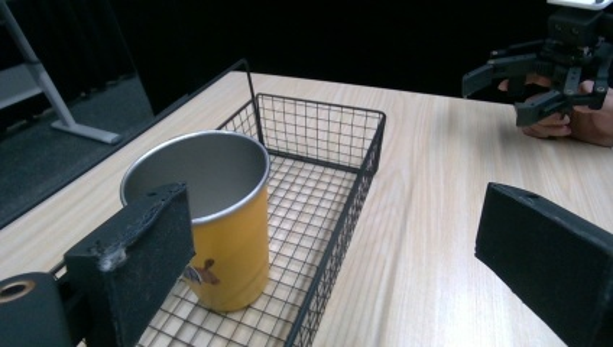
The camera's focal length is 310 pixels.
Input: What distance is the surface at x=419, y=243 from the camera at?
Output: Depth: 10.9 in.
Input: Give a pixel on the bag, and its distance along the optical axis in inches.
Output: This photo doesn't show any bag.
